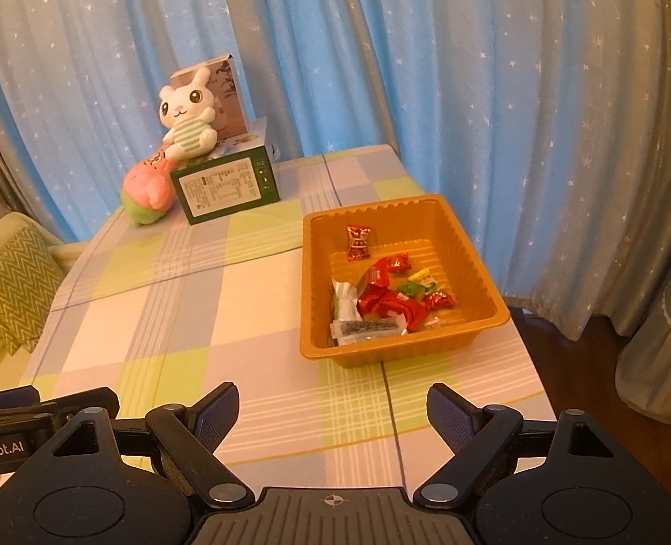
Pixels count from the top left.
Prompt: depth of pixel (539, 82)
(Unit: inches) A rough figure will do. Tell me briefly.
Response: From the lens, pixel (539, 82) is about 30 inches away.

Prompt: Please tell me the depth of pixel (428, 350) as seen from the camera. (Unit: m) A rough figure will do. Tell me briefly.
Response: The estimated depth of pixel (428, 350) from the camera is 0.39 metres.

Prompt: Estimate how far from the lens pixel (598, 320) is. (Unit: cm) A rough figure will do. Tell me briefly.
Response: The distance from the camera to pixel (598, 320) is 125 centimetres.

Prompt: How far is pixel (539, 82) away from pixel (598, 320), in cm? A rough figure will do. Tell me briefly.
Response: The direct distance between pixel (539, 82) and pixel (598, 320) works out to 104 centimetres.

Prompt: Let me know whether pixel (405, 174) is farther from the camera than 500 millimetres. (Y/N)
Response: Y.

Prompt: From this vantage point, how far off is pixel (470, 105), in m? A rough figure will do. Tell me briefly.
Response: From the viewpoint of this photo, pixel (470, 105) is 0.83 metres away.

